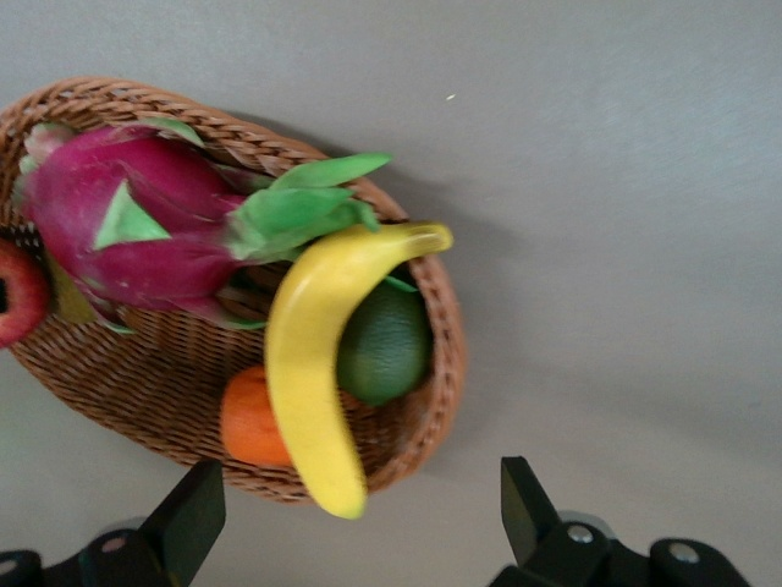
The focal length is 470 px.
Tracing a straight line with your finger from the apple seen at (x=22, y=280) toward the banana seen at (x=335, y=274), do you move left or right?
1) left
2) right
2
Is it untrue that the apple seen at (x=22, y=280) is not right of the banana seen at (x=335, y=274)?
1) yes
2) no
2
